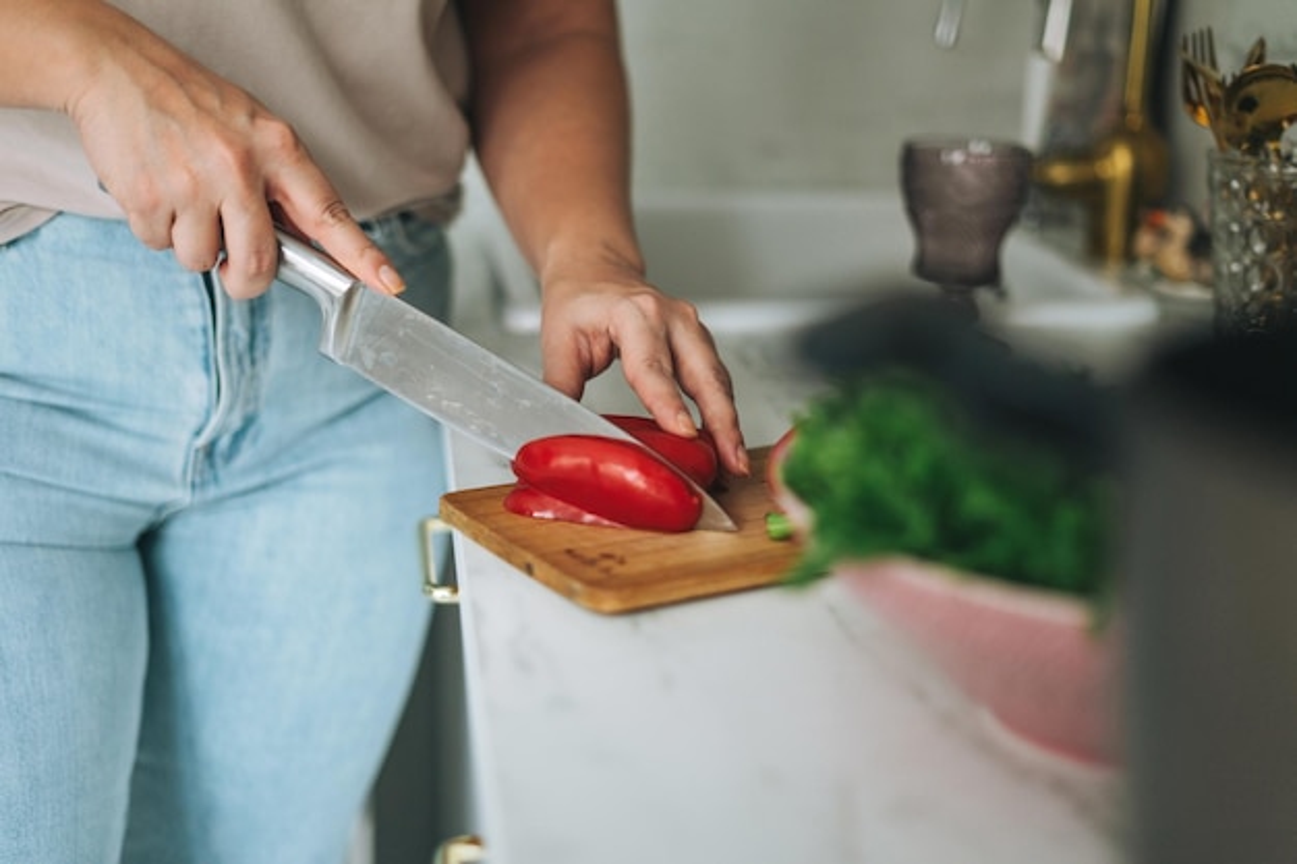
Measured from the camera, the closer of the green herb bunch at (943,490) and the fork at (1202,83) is the green herb bunch.
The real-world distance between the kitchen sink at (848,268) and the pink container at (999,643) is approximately one thousand seventy-one millimetres.
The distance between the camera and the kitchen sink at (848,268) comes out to one thousand eight hundred fifty-one millimetres.
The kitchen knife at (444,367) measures forty-four millimetres across.
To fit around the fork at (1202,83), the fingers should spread twenty-five millimetres.
